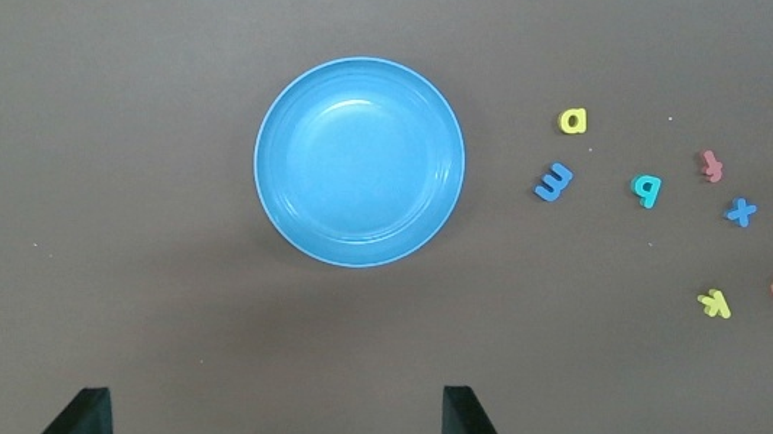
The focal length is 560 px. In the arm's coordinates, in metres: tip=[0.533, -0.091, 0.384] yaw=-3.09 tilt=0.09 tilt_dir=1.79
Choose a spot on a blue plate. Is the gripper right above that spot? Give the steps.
Blue plate: at (359, 148)
Where the gripper would land: (297, 182)
Gap right in the image ≈ 0.060 m
Gap up in the image ≈ 0.032 m
Image right, in the arm's axes = (cos(yaw), sin(yaw)) = (cos(-3.09), sin(-3.09)) = (-0.999, -0.052)
Image up, in the arm's axes = (-sin(yaw), cos(yaw)) = (0.052, -0.999)
Move = gap right · image right + gap up · image up = 0.060 · (-0.999, -0.052) + 0.032 · (0.052, -0.999) = (-0.058, -0.035) m
Goal = tip + move = (0.533, -0.091) + (-0.058, -0.035) = (0.475, -0.126) m
Distance to move = √((-0.058)² + (-0.035)²) = 0.068 m
Lined up (within 0.02 m)? 0.068 ≥ 0.02, so no
